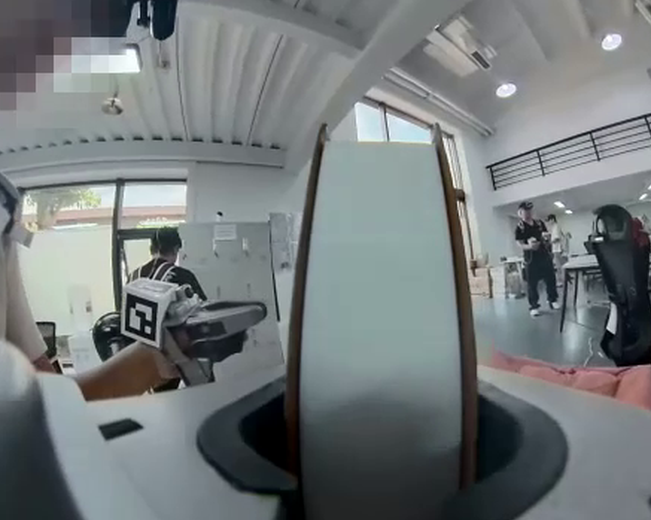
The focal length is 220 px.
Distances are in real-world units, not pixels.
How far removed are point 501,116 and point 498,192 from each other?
2.421 m

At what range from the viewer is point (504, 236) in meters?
5.576

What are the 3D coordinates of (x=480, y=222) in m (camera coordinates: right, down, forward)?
(4.155, -1.024, 5.124)

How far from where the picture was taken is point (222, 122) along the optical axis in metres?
2.276

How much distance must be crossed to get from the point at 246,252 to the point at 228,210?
0.757 metres

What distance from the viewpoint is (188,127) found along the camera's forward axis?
7.366 ft

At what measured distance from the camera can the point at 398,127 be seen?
4.606 meters

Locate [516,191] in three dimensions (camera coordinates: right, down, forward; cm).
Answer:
(536.7, -200.8, 482.9)

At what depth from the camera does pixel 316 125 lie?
2.059 m

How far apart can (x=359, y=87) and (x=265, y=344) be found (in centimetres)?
257.1

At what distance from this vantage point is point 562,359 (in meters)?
1.251

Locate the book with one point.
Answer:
(377,294)

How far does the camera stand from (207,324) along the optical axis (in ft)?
0.909

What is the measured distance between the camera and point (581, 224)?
12.622 ft

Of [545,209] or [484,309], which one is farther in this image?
[545,209]

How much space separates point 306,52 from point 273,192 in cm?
181.5

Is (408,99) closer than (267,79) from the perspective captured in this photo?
No

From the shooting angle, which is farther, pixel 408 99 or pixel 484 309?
pixel 408 99
